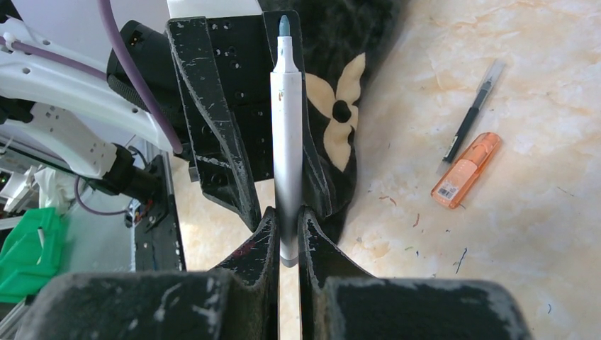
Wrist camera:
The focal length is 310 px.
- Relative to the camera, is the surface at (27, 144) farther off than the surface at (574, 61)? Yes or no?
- Yes
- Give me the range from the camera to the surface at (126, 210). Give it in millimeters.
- 697 millimeters
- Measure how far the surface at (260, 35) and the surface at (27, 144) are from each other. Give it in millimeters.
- 888 millimeters
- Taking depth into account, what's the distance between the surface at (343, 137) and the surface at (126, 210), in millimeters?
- 565 millimeters
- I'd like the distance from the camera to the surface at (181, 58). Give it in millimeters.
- 158 millimeters
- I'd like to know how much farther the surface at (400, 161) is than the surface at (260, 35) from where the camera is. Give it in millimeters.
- 170 millimeters
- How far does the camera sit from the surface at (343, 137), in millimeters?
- 383 millimeters
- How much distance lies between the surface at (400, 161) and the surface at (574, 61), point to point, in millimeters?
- 185 millimeters
